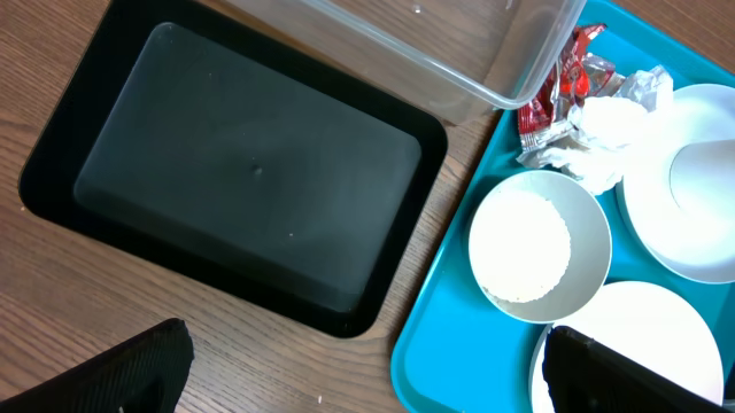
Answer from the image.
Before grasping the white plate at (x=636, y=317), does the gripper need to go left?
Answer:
Nope
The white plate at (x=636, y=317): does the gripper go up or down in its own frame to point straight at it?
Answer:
down
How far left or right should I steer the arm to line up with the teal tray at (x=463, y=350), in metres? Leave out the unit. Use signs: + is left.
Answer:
-0.084
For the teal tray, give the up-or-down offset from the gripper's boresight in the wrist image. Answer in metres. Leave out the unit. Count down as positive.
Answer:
0.186
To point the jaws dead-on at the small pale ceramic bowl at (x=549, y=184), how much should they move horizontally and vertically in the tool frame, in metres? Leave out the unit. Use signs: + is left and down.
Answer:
(-0.151, 0.047)
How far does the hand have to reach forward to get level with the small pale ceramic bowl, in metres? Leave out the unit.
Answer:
0.218
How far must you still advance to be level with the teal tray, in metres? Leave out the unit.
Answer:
0.169
